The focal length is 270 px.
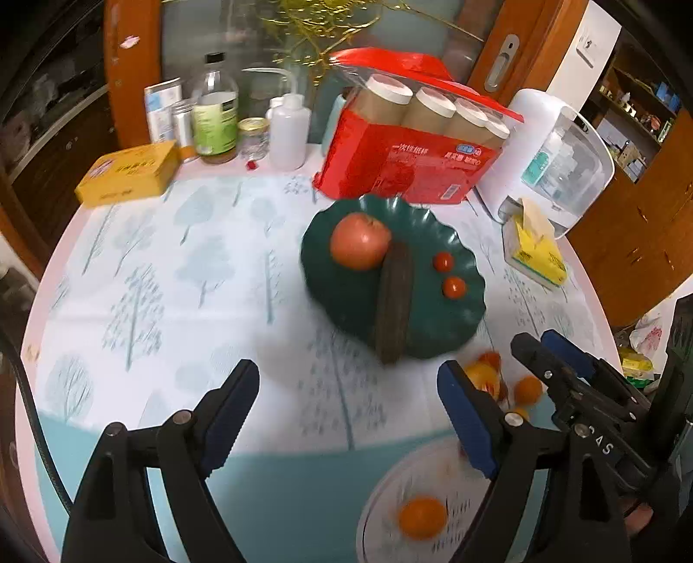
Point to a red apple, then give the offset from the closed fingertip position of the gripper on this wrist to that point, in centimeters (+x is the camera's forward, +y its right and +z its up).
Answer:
(361,242), offset (14.8, 1.7, 8.9)

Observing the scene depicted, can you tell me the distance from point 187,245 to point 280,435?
0.814 feet

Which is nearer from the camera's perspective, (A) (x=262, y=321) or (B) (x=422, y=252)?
(A) (x=262, y=321)

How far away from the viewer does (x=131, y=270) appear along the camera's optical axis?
254 mm

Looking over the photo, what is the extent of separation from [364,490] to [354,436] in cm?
5.6

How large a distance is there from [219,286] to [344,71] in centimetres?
27.3

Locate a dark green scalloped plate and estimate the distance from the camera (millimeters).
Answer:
(459,303), 325 millimeters

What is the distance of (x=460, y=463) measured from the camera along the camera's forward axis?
226mm

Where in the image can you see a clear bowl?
(381, 494)

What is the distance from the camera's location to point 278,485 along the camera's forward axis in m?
0.187

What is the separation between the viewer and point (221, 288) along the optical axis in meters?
0.274

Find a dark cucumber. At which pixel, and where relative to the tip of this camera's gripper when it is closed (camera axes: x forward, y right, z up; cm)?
(394, 303), offset (10.8, 4.5, 2.6)

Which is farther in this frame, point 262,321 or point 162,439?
point 262,321

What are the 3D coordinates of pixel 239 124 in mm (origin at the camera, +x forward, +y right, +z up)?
(354, -175, 281)

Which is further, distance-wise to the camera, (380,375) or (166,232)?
(166,232)

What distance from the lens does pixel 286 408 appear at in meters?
0.227

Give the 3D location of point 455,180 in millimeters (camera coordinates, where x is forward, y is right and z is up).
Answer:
(380, 180, 185)

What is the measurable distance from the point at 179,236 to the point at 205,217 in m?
0.046

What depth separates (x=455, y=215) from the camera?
44.0 centimetres

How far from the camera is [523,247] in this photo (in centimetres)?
37.4

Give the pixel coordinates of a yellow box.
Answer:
(130, 173)

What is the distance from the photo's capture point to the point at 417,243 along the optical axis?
365mm
